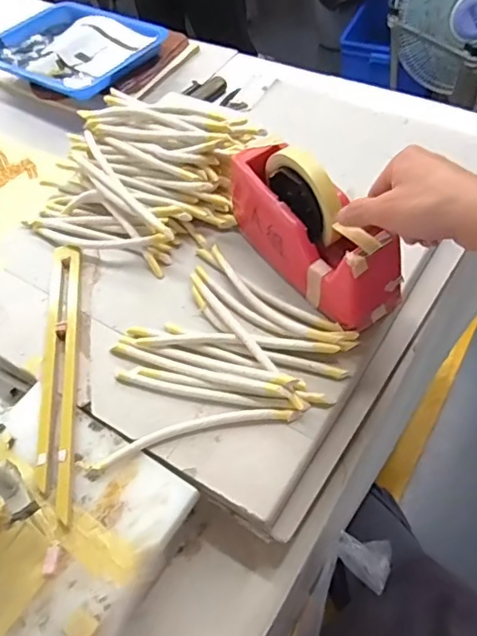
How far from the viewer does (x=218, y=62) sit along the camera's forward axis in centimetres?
91.3

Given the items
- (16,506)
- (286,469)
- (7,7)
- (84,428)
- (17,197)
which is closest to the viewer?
(16,506)

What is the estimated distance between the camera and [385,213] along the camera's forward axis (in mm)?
398

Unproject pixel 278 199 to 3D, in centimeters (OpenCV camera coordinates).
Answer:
(3.9, -11.3, 50.0)

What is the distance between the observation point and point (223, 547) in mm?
468

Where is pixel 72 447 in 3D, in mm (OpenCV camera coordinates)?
(-146, 115, 470)

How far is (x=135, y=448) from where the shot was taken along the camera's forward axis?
465 millimetres

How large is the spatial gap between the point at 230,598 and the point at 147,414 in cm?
17.4

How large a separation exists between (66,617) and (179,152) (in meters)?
0.451

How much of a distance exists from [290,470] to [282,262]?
0.207 m

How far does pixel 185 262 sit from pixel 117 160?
15.4cm

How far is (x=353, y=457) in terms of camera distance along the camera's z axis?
503 mm

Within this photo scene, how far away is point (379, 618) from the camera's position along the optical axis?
61.8 cm

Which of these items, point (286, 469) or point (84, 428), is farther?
point (84, 428)

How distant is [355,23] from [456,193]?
5.599 ft

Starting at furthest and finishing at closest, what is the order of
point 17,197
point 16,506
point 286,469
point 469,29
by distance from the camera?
point 469,29 → point 17,197 → point 286,469 → point 16,506

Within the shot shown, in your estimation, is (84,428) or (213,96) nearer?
(84,428)

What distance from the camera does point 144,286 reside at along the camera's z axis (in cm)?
57.0

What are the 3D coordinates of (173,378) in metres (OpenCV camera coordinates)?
(-0.061, 0.057, 0.496)

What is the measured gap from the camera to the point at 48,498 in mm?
448

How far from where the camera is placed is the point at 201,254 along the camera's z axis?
0.581 m

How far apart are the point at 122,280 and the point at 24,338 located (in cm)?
11.6

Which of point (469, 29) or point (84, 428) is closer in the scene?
point (84, 428)
